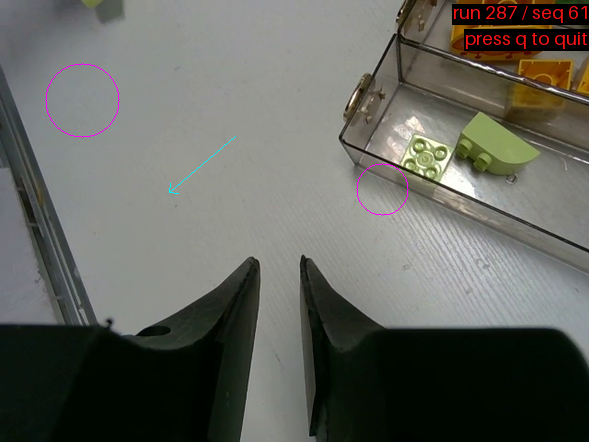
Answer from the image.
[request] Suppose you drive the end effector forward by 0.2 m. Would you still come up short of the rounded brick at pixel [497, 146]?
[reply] no
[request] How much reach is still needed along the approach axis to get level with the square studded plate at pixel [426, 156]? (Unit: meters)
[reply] 0.13
